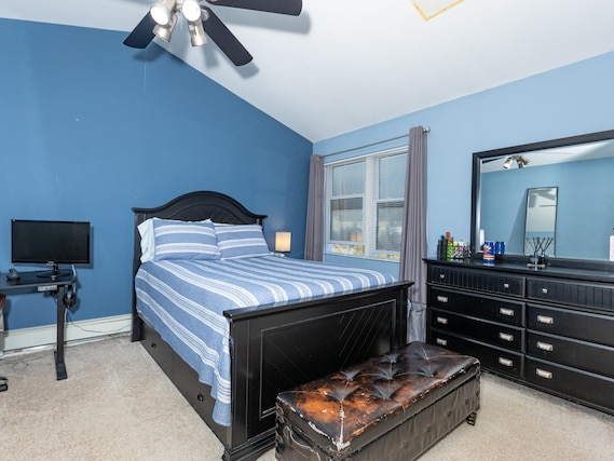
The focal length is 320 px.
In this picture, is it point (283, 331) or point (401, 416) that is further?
point (283, 331)

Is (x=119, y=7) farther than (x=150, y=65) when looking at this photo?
No

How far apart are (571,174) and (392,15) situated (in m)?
1.87

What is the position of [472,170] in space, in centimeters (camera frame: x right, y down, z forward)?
(158, -58, 316)

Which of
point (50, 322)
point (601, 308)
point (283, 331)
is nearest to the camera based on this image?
point (283, 331)

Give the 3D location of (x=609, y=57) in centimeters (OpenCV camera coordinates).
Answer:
(220, -126, 245)

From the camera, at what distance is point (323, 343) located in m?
1.98

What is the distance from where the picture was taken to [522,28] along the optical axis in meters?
2.40

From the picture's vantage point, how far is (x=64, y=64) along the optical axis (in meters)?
2.97

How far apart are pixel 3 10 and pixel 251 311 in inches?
135

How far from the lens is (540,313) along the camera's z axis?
7.70 ft

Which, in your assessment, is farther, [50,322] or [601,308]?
[50,322]

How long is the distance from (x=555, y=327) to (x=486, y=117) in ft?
6.27

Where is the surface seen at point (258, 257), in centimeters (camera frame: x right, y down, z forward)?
(-55, 30, 356)

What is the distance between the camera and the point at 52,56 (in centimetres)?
291

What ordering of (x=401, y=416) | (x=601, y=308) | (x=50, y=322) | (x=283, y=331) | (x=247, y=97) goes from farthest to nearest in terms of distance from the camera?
(x=247, y=97)
(x=50, y=322)
(x=601, y=308)
(x=283, y=331)
(x=401, y=416)

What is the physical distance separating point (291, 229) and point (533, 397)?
3272mm

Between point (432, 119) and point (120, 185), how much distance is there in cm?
338

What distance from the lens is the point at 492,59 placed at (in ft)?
8.98

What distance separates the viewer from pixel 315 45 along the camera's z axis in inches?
119

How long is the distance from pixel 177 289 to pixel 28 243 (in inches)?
62.5

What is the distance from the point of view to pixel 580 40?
2.40 metres

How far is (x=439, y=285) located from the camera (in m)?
2.92
